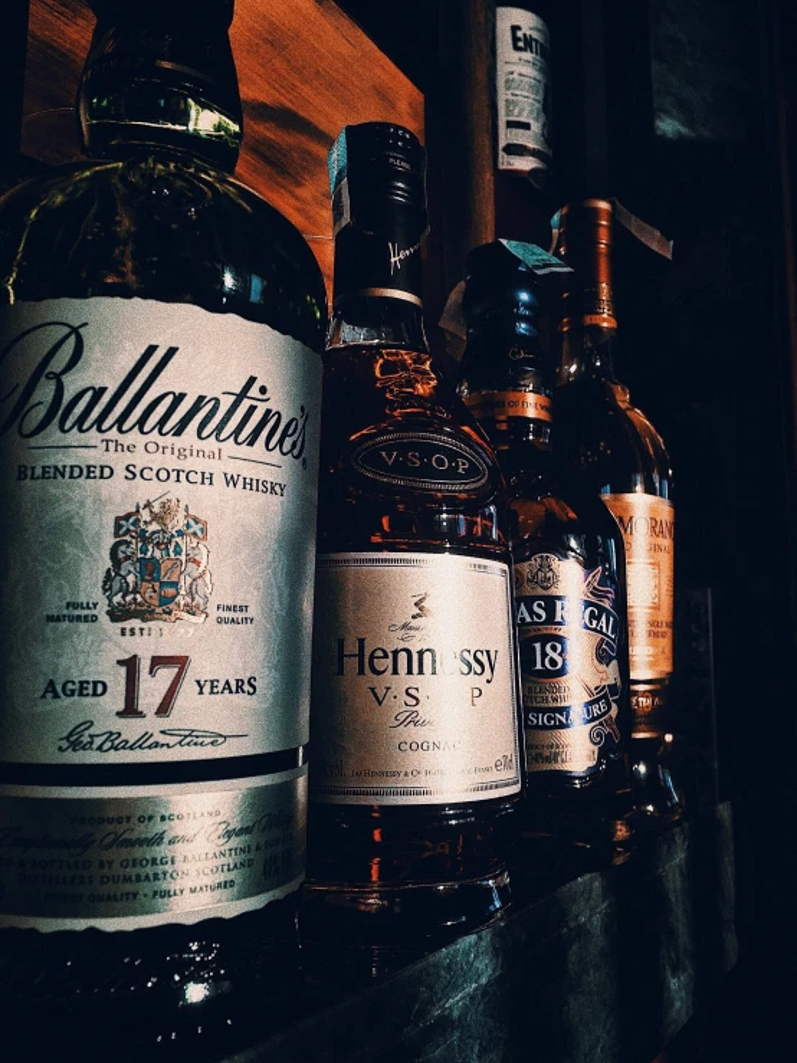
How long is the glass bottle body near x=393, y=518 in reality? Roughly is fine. Approximately 20 centimeters
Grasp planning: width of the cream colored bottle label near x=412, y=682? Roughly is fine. Approximately 7 centimeters
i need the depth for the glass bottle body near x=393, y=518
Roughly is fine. Approximately 41 centimeters
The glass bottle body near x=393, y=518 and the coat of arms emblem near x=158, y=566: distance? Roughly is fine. Approximately 10 centimeters
